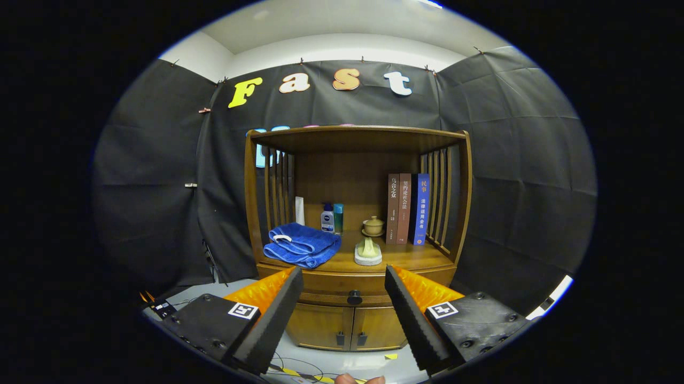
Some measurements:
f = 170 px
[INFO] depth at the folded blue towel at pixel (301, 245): 44.2 cm
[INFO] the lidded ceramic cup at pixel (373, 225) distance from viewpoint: 62.3 cm
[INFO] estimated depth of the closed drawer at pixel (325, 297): 38.9 cm
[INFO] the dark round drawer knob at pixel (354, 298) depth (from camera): 35.3 cm
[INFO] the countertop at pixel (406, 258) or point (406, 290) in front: Point (406, 290)
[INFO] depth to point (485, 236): 71.8 cm
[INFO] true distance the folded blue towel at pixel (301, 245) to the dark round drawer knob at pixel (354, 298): 21.0 cm
